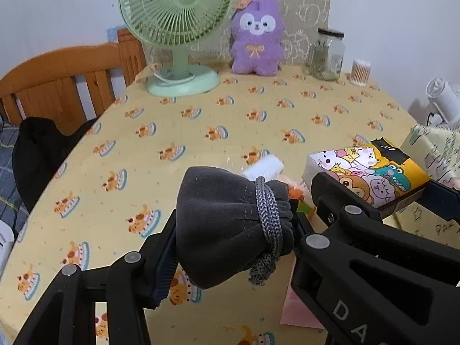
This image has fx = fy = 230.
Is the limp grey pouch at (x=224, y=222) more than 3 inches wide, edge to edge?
no
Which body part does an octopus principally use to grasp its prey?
Its arms
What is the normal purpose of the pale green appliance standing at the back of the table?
It is used to circulate air and keep people cool.
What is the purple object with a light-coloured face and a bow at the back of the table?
A plush toy
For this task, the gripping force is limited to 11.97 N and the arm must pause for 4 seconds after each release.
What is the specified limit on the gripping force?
11.97 N
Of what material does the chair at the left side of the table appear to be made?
Wood
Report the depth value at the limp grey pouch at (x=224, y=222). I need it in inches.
3.6 inches
